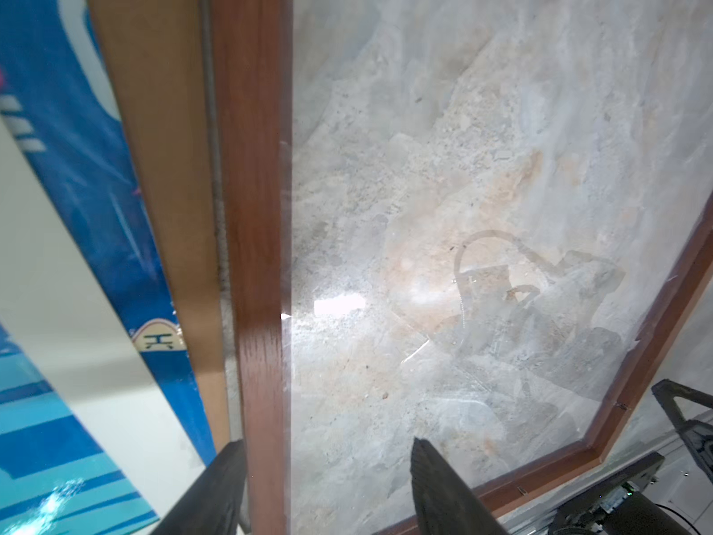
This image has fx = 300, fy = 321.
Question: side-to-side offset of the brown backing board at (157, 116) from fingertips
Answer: 4.4 cm to the left or so.

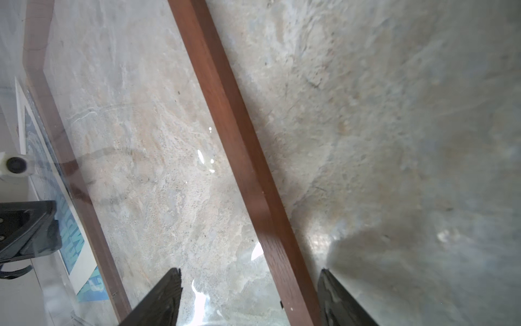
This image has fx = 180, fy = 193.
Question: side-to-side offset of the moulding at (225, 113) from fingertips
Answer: 1.4 cm to the left or so.

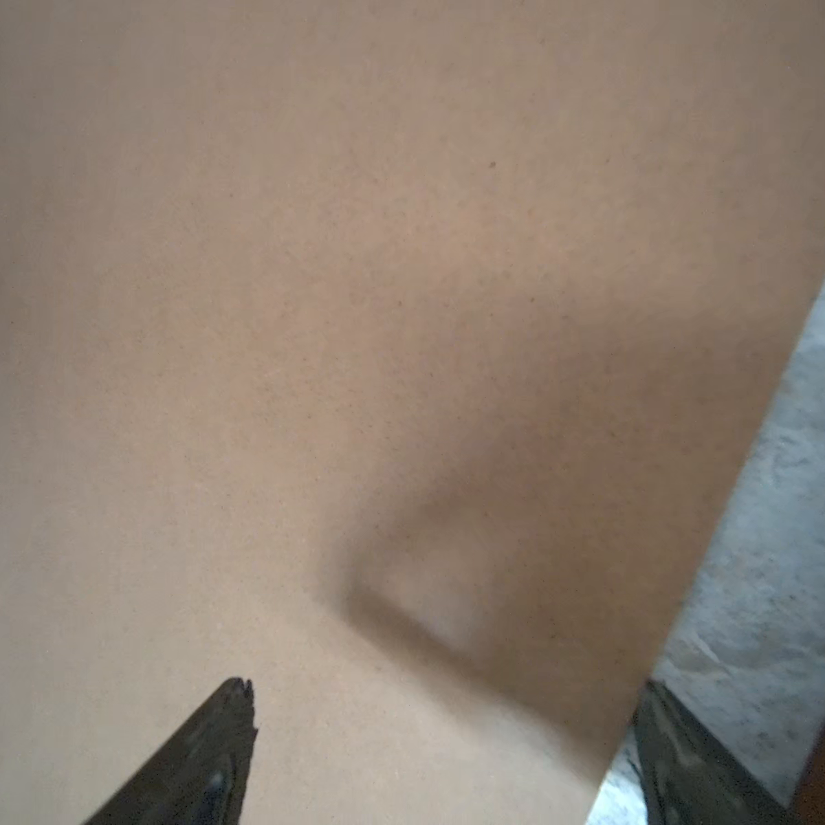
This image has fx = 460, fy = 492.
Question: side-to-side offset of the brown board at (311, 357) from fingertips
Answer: 3.5 cm to the left or so.

